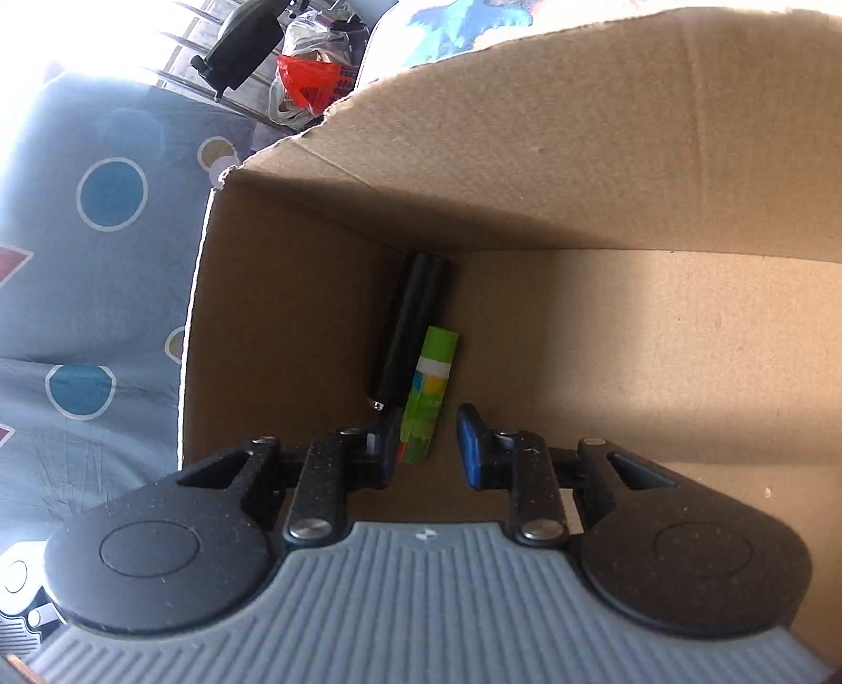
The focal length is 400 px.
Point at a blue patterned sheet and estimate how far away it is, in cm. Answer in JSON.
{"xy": [95, 263], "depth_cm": 79.8}
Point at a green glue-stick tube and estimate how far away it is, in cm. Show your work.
Location: (429, 390)
Edges: (408, 463), (444, 329)
Apparent size = sqrt((444 - 408)**2 + (463 - 329)**2) = 139 px
Real size ~ 6.8 cm
Depth = focal length * real size / apparent size = 400 * 6.8 / 139 = 19.6 cm
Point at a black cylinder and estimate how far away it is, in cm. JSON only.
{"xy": [413, 316], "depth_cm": 19.1}
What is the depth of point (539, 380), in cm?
16.7
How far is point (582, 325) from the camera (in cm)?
15.8
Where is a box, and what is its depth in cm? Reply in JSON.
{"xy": [527, 184], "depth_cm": 11.2}
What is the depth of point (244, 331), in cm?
15.1
